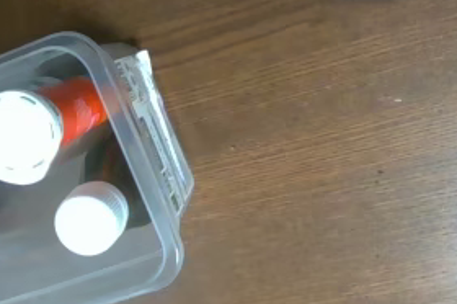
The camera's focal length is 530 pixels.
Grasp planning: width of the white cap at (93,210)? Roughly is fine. 35mm wide.
